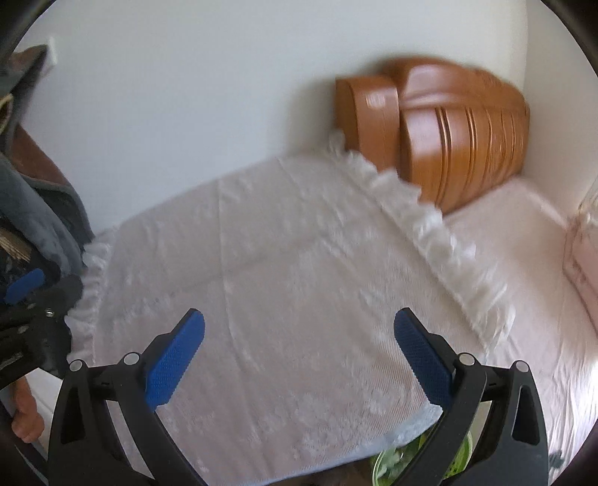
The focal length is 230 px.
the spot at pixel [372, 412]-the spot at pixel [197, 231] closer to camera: The spot at pixel [372, 412].
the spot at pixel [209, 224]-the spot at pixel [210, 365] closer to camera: The spot at pixel [210, 365].
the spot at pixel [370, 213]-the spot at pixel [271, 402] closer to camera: The spot at pixel [271, 402].
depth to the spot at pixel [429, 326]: 24.9 cm.
